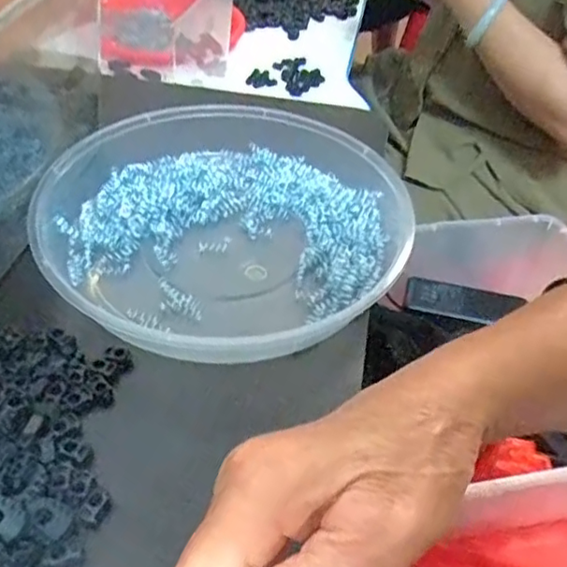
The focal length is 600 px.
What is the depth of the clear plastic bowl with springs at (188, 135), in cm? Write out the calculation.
Edges: (26, 233), (414, 233)
True size ≈ 25.6 cm
Size in the image = 414 - 26 = 388 px
Distance from the camera = focal length × true size / size in the image = 600 × 25.6 / 388 = 39.6 cm
